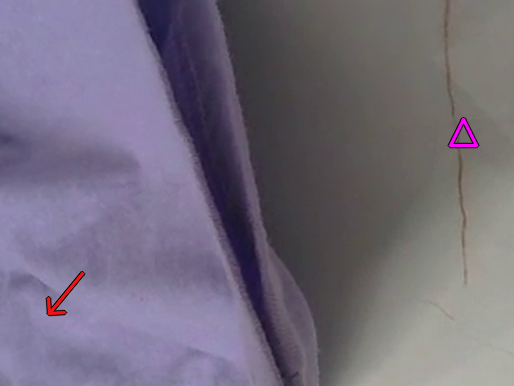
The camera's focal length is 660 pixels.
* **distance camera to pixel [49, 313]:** 24.3 centimeters
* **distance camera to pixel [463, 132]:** 14.2 centimeters
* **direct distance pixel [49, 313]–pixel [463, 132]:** 16.8 centimeters
